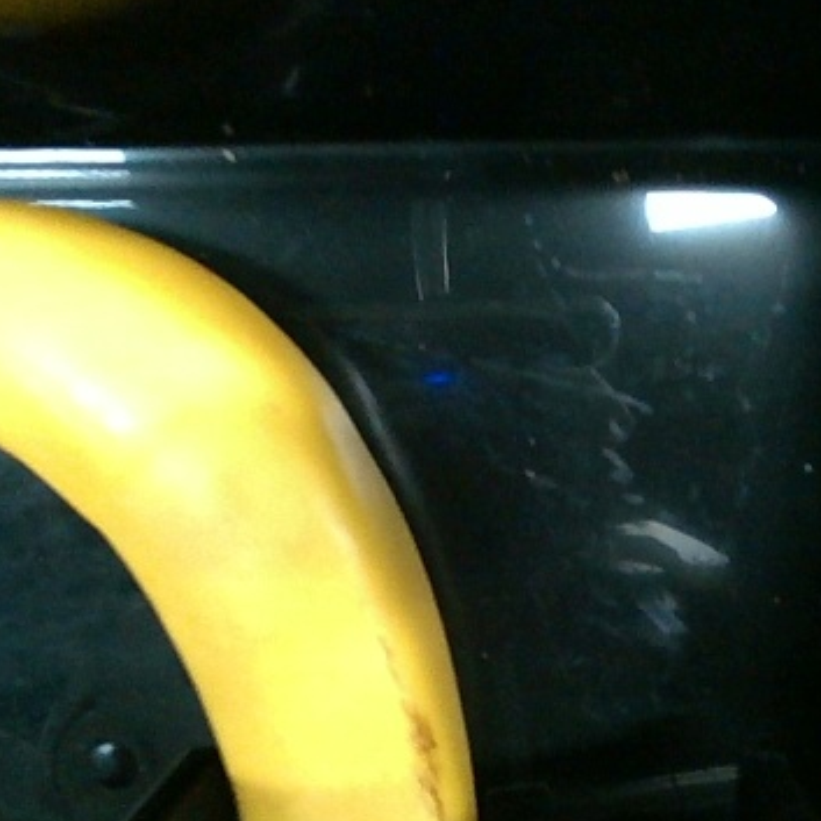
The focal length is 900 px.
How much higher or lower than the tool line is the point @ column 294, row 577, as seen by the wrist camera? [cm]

5.1 up

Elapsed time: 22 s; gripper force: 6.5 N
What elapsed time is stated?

22 seconds

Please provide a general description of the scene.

A thick, curved yellow object with a glossy sheen and some brownish wear occupies the left side of the view. Behind it is a dark, shiny surface marked with scratches, smudges and bright reflections.

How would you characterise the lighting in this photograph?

The lighting is uneven, with bright highlights and glare set against a very dark background.

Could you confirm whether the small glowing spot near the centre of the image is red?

No, it is blue.

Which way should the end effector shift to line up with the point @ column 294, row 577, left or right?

left

